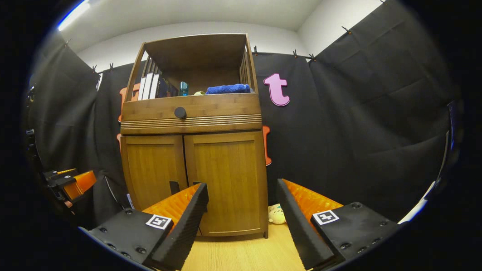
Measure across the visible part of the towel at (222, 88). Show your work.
True size ≈ 17.1 cm
Endpoints: (207, 89), (249, 88)
Apparent size = √((249 - 207)² + (89 - 88)²) = 42 px
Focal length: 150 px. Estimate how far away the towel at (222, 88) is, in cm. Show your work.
Depth = focal length × true size / apparent size = 150 × 17.1 / 42 = 61.1 cm
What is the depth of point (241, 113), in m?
0.510
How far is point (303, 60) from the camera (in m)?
1.086
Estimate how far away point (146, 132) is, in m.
0.461
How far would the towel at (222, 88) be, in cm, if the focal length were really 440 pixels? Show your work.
Depth = focal length × true size / apparent size = 440 × 17.1 / 42 = 179.1 cm
